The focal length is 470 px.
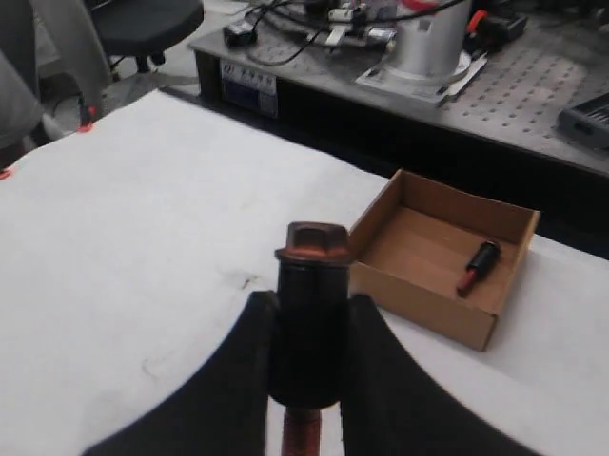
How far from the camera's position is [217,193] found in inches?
22.88

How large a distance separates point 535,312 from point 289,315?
0.393 metres

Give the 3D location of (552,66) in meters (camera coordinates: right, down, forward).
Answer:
(0.354, -0.209, 0.692)

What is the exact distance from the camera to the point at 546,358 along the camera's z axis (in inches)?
15.75

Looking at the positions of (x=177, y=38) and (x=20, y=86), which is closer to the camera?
(x=20, y=86)

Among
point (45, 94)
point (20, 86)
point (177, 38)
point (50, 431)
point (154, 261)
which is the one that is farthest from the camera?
point (45, 94)

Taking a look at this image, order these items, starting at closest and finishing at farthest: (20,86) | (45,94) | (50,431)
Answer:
1. (50,431)
2. (20,86)
3. (45,94)

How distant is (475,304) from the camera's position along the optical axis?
438mm

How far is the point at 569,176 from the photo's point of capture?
50.6 centimetres

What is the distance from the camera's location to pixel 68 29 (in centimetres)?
96.1

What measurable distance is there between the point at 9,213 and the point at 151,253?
0.204m

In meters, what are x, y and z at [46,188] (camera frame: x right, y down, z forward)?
(-0.342, -0.025, 0.601)

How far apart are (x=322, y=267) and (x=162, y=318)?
1.217 ft

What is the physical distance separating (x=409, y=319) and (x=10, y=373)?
1.154 feet

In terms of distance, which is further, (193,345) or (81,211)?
(81,211)

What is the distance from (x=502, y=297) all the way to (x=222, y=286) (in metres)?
0.262

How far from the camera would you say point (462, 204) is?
0.496 meters

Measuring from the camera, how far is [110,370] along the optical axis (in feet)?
1.325

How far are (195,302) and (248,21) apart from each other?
0.585 m

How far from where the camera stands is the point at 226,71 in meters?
0.749

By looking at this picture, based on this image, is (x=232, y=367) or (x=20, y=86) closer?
(x=232, y=367)

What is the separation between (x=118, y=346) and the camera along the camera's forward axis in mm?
421

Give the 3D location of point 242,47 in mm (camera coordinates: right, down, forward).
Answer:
(-116, -267, 770)
